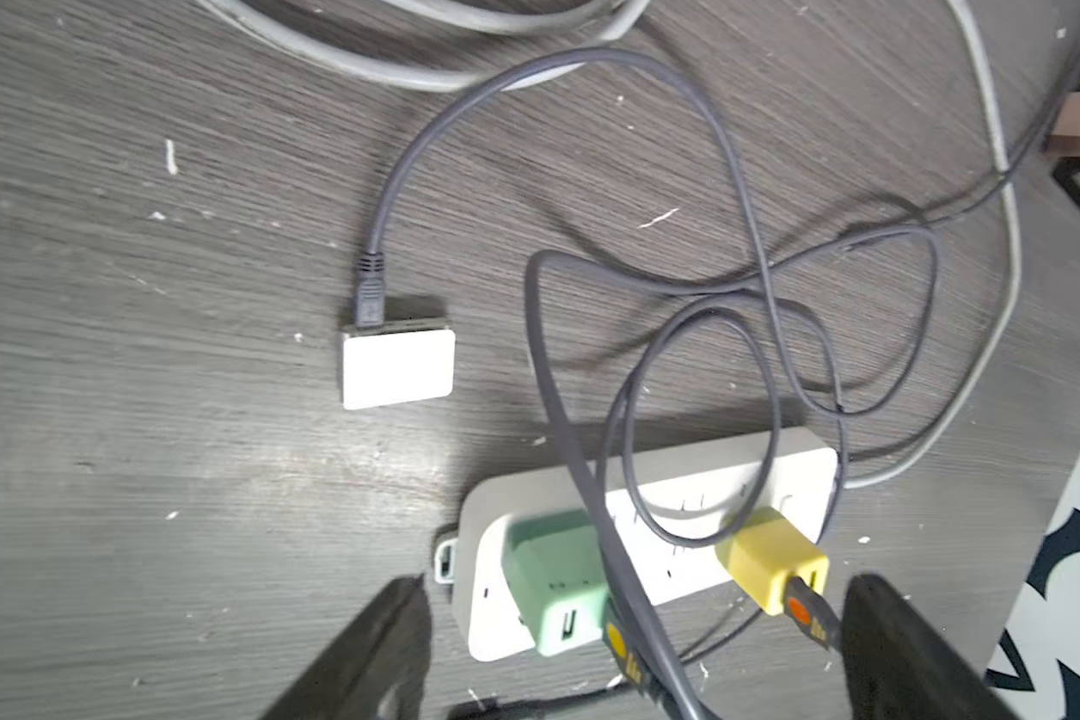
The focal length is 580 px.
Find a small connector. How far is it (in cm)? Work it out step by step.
Location: (767, 552)
Edge pixels: (743, 590), (805, 537)
Size in the image = √((805 - 743)² + (590 - 537)²) = 82 px
Actual size ≈ 4.2 cm
Depth = focal length × actual size / size in the image = 580 × 4.2 / 82 = 29.7 cm
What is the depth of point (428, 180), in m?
0.219
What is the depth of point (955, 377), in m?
0.469
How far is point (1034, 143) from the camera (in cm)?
42.6
